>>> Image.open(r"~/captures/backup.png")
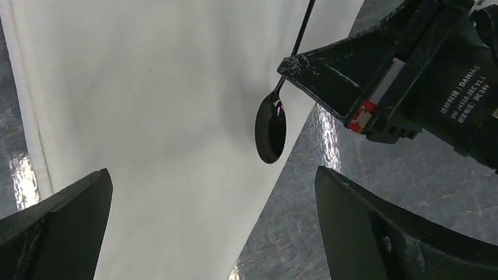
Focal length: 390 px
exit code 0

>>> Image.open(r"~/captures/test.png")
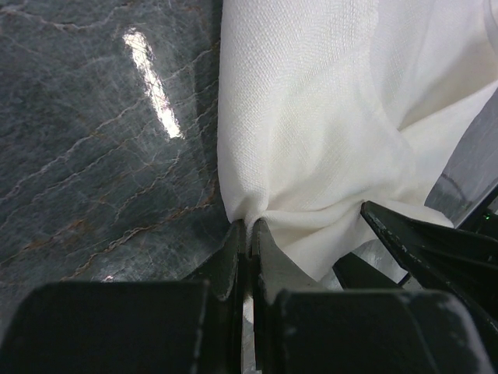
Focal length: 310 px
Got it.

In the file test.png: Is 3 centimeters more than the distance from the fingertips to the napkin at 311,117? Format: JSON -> {"result": false}
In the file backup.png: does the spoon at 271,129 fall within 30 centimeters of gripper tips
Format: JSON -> {"result": true}
